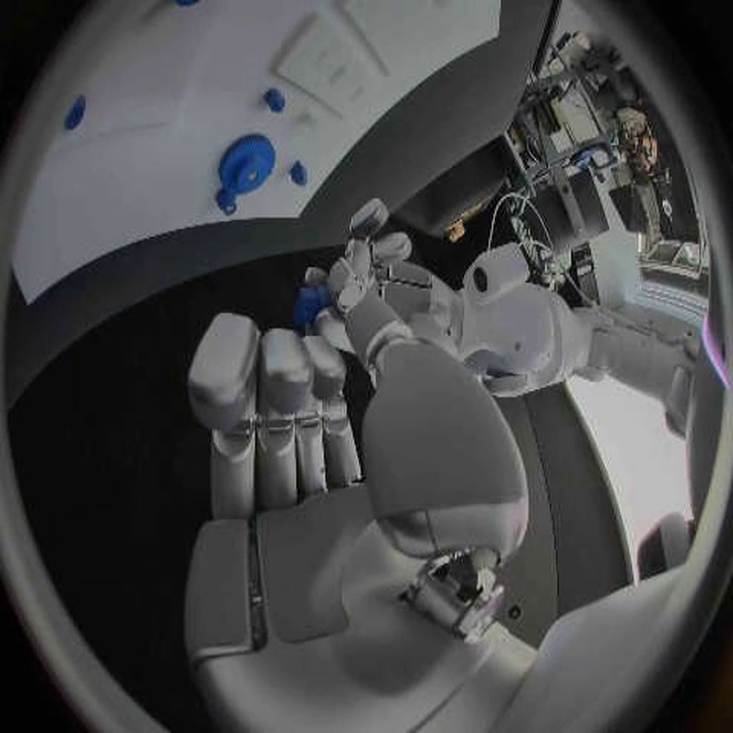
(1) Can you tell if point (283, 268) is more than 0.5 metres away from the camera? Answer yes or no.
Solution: yes
